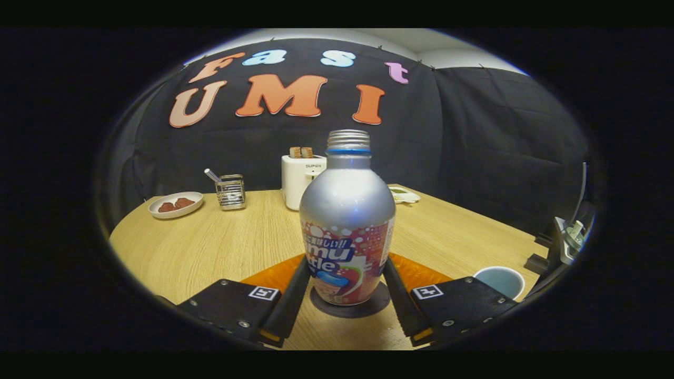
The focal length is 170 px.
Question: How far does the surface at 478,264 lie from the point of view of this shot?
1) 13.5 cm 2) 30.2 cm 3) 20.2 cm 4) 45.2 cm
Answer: 3)

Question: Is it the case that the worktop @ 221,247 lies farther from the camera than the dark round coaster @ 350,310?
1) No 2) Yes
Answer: 2)

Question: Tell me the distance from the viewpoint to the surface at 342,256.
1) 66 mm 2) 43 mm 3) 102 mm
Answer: 3)

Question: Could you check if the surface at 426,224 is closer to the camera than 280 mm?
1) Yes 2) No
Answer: 2)

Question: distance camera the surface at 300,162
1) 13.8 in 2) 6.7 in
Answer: 1)

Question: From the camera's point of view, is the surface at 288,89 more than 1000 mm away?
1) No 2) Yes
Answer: 1)

